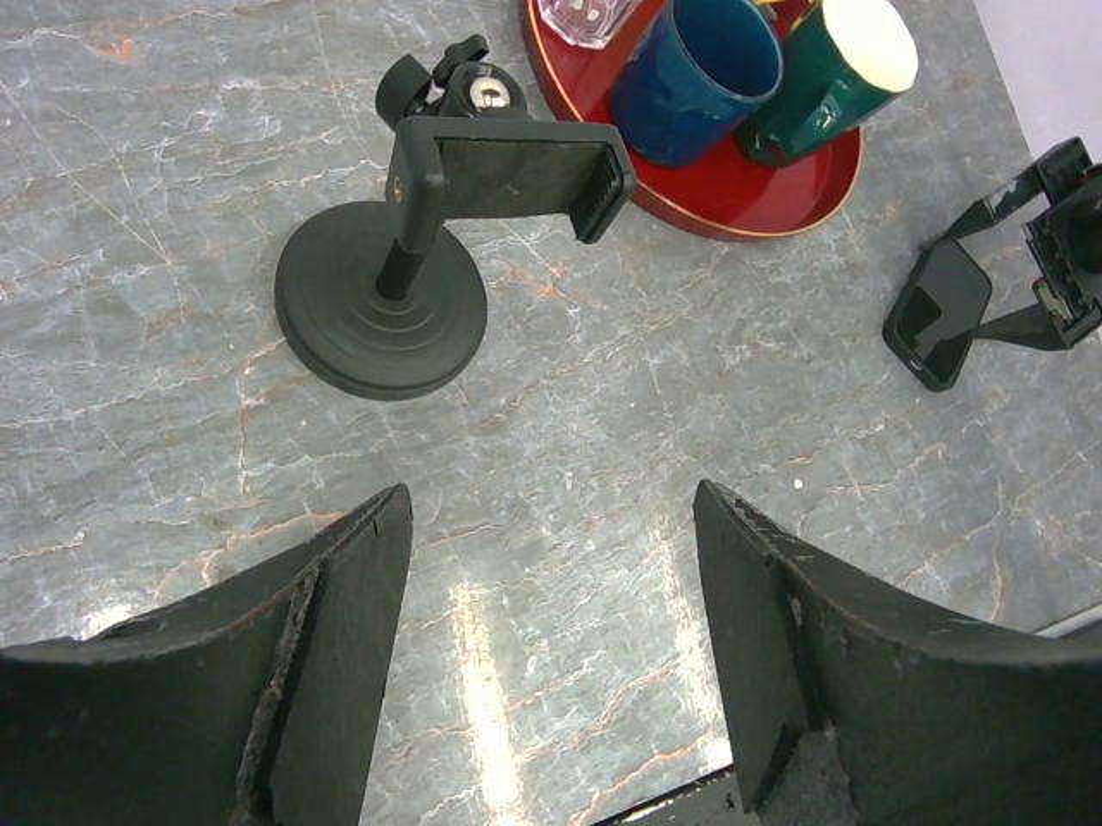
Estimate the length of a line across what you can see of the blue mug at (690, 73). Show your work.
Actual size ≈ 7.9 cm
Opposite edges: (647, 31), (739, 122)
Size in the image = √((739 - 647)² + (122 - 31)²) = 129 px
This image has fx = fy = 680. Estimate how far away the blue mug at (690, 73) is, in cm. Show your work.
Depth = focal length × actual size / size in the image = 680 × 7.9 / 129 = 41.6 cm
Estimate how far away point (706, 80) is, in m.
0.396
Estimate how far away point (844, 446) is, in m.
0.489
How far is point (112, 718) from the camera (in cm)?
5.1
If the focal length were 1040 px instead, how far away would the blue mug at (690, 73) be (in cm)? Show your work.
Depth = focal length × actual size / size in the image = 1040 × 7.9 / 129 = 63.7 cm
